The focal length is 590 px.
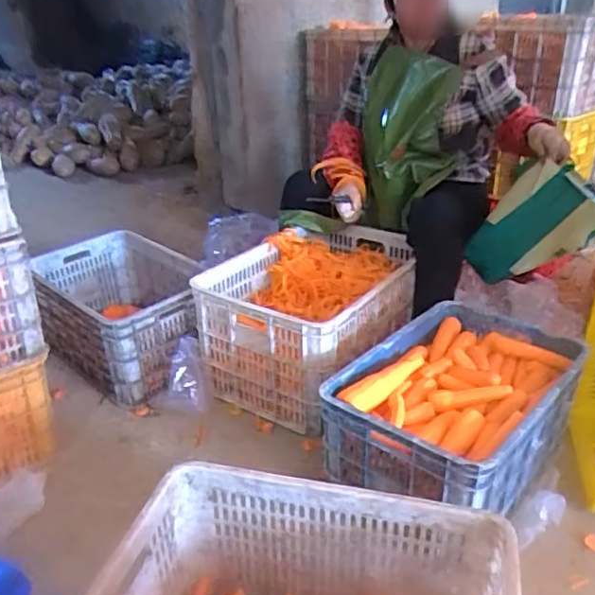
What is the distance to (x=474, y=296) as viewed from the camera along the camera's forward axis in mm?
1924

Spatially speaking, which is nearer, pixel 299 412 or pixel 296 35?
pixel 299 412

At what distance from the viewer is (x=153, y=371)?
156.8cm

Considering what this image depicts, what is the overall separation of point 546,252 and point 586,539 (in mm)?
801

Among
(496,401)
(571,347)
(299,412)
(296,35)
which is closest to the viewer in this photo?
(496,401)

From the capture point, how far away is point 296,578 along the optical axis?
3.290 ft

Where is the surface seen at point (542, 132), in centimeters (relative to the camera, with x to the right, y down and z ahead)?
(67.1, -45.0, 163.1)

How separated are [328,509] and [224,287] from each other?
2.855 feet

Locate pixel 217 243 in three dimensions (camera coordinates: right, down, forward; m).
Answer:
(-0.285, -0.191, 2.107)

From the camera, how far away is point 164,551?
3.012 ft

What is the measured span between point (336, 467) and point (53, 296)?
94.5 centimetres

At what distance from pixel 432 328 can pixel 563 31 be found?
1.083 m

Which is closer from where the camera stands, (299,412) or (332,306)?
(299,412)

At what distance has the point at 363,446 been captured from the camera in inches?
43.35

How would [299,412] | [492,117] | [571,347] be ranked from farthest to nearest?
[492,117]
[299,412]
[571,347]

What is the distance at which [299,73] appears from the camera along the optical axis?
8.397 ft

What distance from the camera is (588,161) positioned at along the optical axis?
7.119 feet

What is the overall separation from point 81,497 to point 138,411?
269 millimetres

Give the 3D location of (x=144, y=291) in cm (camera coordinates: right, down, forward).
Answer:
(-49.5, -1.8, 191.6)

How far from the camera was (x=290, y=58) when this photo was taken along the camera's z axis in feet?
8.312

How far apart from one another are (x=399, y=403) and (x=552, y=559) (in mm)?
398

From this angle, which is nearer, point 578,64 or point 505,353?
point 505,353

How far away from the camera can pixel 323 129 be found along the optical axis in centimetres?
235.3
